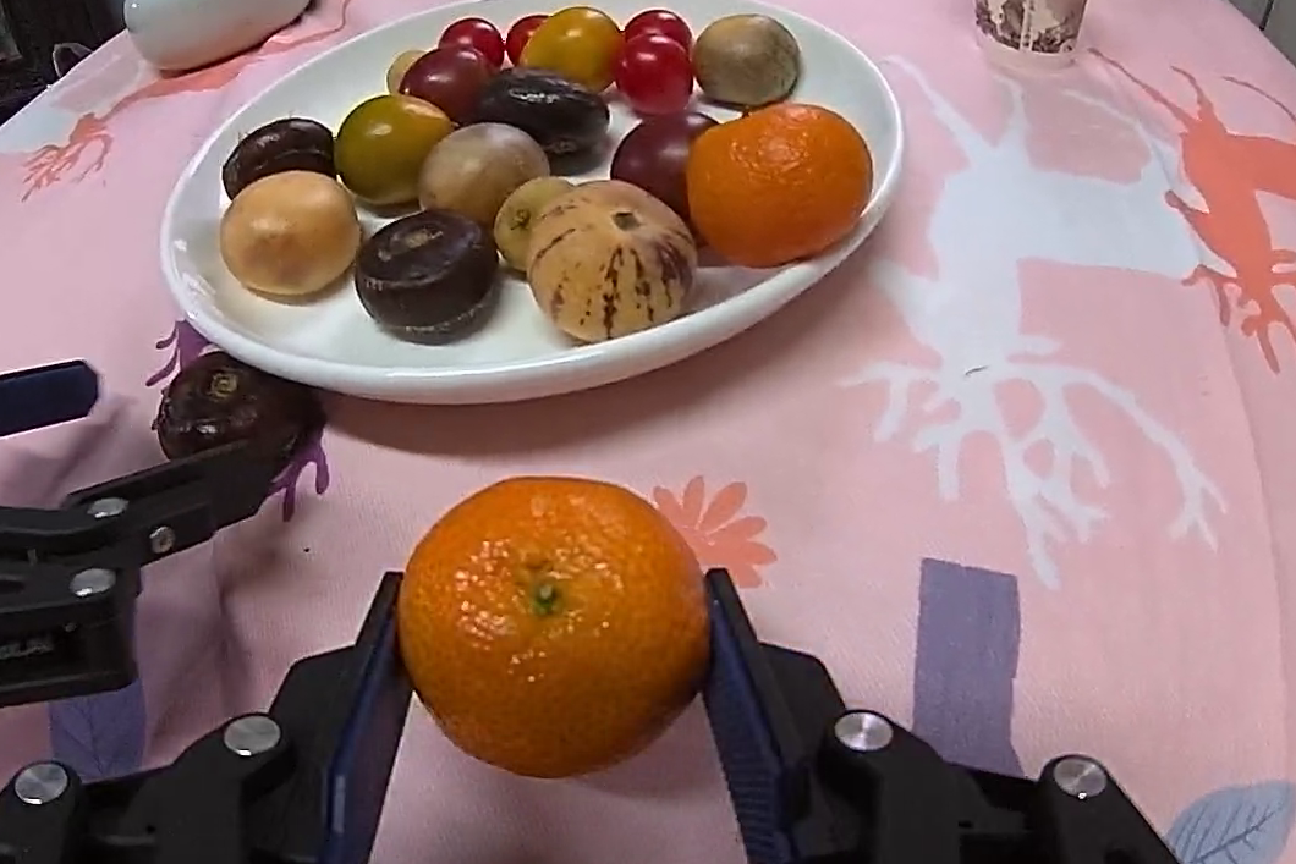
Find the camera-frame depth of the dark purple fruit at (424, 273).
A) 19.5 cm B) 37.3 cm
A
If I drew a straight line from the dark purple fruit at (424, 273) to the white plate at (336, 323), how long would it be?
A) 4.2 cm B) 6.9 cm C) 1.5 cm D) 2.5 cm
A
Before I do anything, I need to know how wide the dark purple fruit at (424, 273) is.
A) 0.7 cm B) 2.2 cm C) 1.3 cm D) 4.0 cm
D
